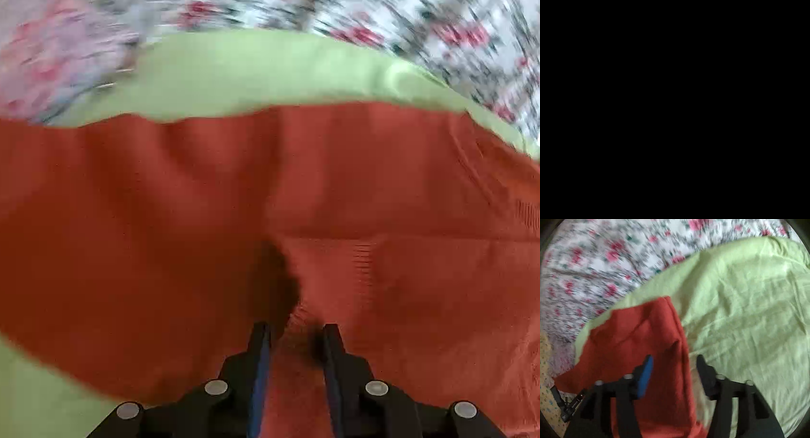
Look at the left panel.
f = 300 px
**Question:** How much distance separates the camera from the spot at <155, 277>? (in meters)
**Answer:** 0.143

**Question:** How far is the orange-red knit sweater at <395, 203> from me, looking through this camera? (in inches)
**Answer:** 6.7

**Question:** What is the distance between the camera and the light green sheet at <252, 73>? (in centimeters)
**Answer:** 20.7

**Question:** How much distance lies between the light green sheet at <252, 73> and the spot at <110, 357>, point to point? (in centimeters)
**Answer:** 20.8

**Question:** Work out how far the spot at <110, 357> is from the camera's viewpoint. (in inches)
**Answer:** 4.8

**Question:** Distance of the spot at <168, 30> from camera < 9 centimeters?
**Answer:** no

